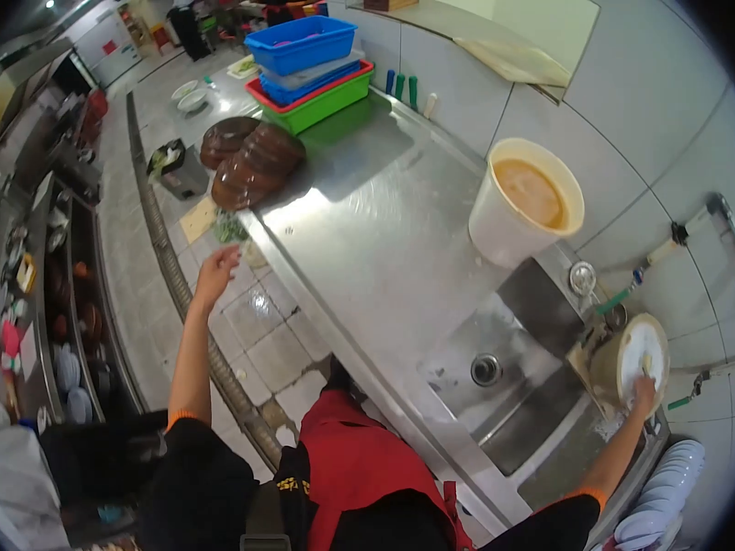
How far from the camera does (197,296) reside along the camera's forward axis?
0.43 meters

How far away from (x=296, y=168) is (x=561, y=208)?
73.2 centimetres

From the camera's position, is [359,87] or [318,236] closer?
[318,236]

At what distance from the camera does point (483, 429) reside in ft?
2.57

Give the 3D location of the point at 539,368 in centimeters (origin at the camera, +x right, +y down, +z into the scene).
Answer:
(61.9, 32.2, 83.4)

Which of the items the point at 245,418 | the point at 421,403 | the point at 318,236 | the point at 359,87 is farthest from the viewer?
the point at 245,418

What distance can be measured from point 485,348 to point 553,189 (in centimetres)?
60.4

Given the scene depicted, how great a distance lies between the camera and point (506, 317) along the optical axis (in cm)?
94.4

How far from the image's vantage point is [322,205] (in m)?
0.78

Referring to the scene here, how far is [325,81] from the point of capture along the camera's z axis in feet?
2.40

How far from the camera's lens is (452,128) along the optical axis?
81.3cm

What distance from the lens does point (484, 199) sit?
1.969 ft

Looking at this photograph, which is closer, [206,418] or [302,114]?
[206,418]

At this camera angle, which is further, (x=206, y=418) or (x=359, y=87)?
(x=359, y=87)

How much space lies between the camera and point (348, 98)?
84.1cm

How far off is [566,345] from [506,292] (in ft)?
1.00

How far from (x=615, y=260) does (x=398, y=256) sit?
603mm

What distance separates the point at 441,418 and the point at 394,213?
531mm

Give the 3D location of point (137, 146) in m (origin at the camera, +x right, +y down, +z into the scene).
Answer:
(-2.479, -1.462, 2.085)

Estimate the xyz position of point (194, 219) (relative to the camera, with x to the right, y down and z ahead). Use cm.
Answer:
(-125.4, -42.5, 175.4)

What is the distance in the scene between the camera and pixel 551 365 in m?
0.81

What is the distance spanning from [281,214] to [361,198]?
23.2cm

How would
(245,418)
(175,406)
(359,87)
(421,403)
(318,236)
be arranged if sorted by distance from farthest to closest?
(245,418) > (359,87) > (318,236) > (421,403) > (175,406)
